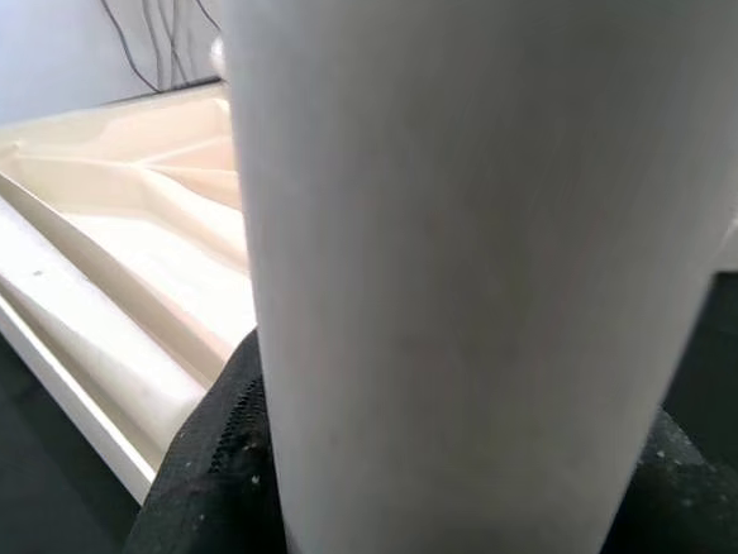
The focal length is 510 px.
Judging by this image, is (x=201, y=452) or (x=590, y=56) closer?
(x=590, y=56)

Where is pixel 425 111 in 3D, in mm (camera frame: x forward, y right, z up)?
(42, 5, 13)

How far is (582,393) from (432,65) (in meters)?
0.036

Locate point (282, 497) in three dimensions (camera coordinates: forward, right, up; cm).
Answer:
(6.2, -1.0, -2.6)

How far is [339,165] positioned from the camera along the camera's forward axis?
4.6cm

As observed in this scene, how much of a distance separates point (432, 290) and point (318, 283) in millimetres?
12

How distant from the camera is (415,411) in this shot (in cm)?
5.4

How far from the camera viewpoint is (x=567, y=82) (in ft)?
0.130

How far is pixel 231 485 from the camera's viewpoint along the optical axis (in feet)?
0.193

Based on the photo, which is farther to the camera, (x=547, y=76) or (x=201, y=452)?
(x=201, y=452)

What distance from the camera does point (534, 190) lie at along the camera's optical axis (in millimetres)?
43

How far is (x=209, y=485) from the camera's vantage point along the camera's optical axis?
0.191 feet

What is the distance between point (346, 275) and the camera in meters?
0.050

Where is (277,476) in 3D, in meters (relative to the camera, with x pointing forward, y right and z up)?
(0.061, -0.011, -0.024)

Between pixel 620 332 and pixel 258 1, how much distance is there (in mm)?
46

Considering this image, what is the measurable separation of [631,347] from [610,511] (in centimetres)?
2.3

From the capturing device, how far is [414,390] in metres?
0.053

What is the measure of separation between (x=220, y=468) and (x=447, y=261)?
0.119 ft

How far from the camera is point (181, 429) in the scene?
0.065m
